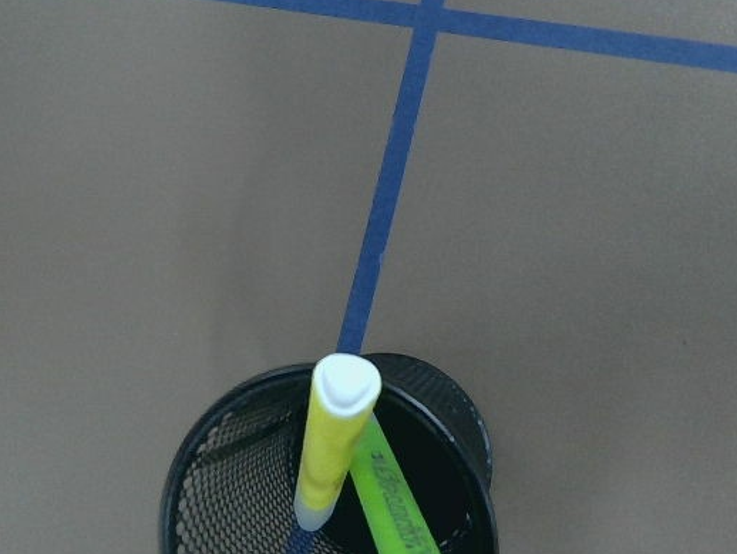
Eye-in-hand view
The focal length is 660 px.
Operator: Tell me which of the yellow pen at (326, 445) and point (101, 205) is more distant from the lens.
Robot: Point (101, 205) is further away.
